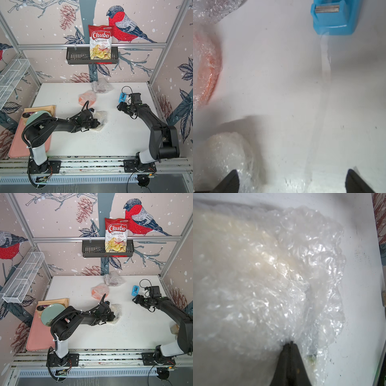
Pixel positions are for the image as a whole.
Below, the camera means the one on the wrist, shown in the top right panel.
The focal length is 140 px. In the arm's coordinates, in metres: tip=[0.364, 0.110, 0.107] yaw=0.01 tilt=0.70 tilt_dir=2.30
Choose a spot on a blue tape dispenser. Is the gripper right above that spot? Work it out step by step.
Blue tape dispenser: pixel (334, 17)
Spot straight below the gripper: (328, 144)
Gap right in the picture ~ 0.017 m
Gap up in the picture ~ 0.133 m
Picture right, in the arm's axes = (cos(yaw), sin(yaw)) = (cos(0.01), sin(0.01)) = (1.000, 0.010)
Picture up, in the arm's axes = (-sin(yaw), cos(yaw)) = (-0.010, 1.000)
Move = gap right * picture right + gap up * picture up = 0.017 * (1.000, 0.010) + 0.133 * (-0.010, 1.000) = (0.016, 0.133) m
New position = tip + move = (0.364, 0.110) + (0.016, 0.133) = (0.380, 0.243) m
Length of the move = sqrt(0.016**2 + 0.133**2) = 0.134 m
Lined up (within 0.02 m)? 0.134 >= 0.02, so no
